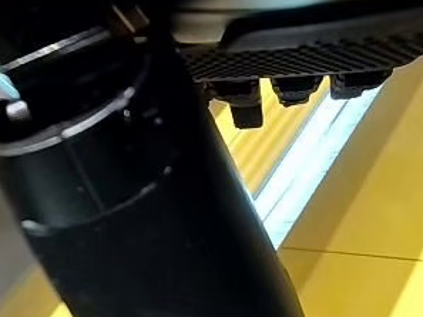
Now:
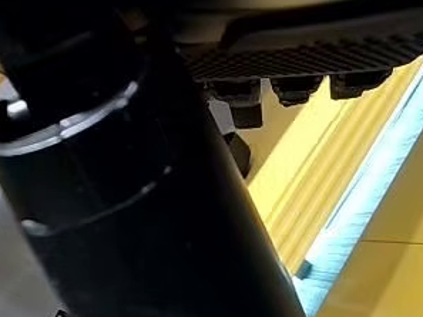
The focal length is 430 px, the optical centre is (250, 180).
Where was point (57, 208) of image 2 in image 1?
on the gripper
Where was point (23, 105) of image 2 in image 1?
on the gripper
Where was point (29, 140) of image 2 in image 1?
on the gripper
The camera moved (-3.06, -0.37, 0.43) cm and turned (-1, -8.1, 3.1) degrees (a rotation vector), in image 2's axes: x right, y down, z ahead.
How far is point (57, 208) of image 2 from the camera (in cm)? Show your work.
Same point in image 1: it moves with the camera, so can't triangulate
Depth ≈ 6.3 cm
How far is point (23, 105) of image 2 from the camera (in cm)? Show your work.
Same point in image 1: it moves with the camera, so can't triangulate
Depth ≈ 6.3 cm
